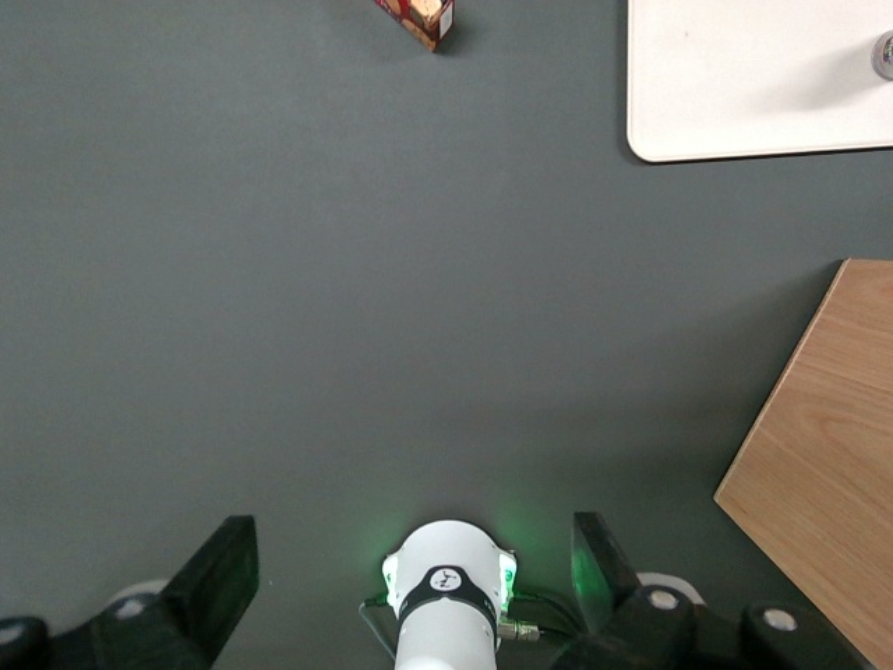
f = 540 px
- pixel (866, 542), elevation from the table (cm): 23.0
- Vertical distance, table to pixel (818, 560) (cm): 19.6
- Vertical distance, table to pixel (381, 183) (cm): 0.0
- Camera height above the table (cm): 66.5
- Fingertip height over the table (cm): 51.8
